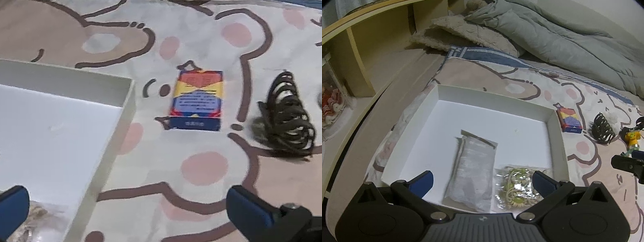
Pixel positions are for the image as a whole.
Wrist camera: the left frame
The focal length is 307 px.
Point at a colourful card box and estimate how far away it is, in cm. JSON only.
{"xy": [198, 100], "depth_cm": 35.5}
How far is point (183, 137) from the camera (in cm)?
34.1
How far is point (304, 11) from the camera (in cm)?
41.4
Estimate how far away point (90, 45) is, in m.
0.49
